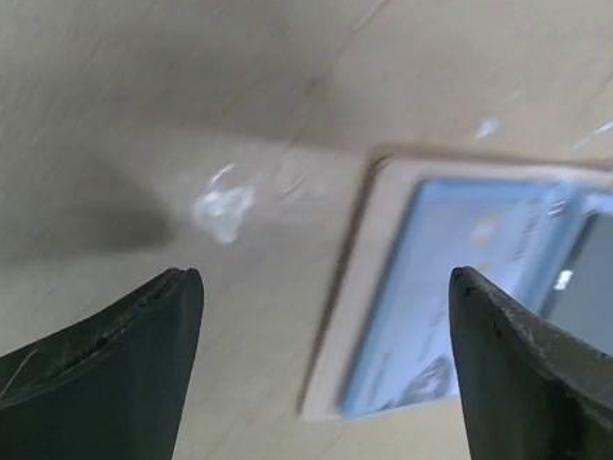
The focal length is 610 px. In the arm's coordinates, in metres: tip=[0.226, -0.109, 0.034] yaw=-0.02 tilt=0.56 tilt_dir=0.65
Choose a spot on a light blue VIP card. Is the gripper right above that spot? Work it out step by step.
Light blue VIP card: at (480, 225)
Going straight down, the gripper lands at: (281, 222)
Gap right in the image ≈ 0.070 m
Gap up in the image ≈ -0.021 m
Image right, in the arm's axes = (cos(yaw), sin(yaw)) = (cos(-0.02), sin(-0.02)) = (1.000, -0.020)
Image up, in the arm's axes = (-sin(yaw), cos(yaw)) = (0.020, 1.000)
Move = gap right × image right + gap up × image up = 0.070 × (1.000, -0.020) + (-0.021) × (0.020, 1.000) = (0.070, -0.022) m
New position = tip + move = (0.226, -0.109) + (0.070, -0.022) = (0.296, -0.131) m
Length of the move = √(0.070² + (-0.022)²) = 0.073 m
Lined up (within 0.02 m)? 0.073 ≥ 0.02, so no
